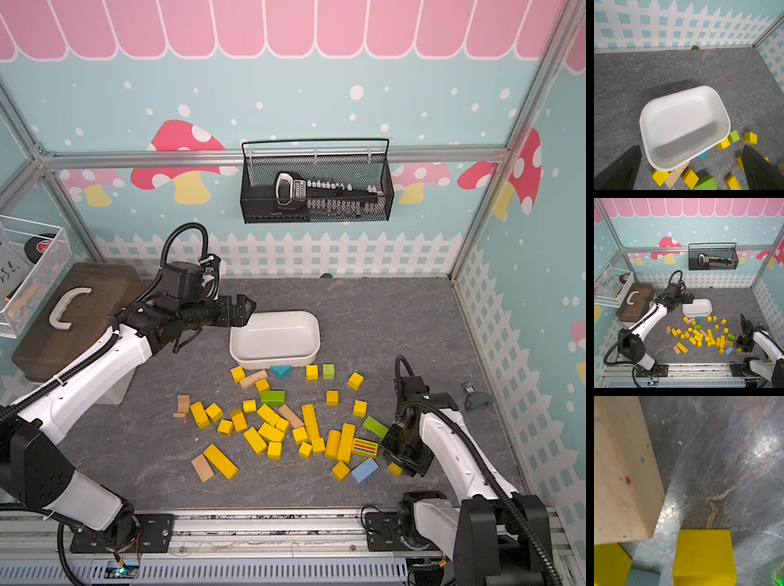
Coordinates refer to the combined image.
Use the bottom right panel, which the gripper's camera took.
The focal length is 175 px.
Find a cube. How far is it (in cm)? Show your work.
Pixel: (704, 558)
Endpoints: (673, 569), (736, 570)
Apparent size = √((736 − 673)² + (570 − 569)²) = 63 px
Actual size ≈ 3.1 cm
Depth = focal length × actual size ÷ apparent size = 175 × 3.1 ÷ 63 = 8.6 cm
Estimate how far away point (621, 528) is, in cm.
6.7
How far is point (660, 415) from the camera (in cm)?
7.3
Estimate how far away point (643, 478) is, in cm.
6.7
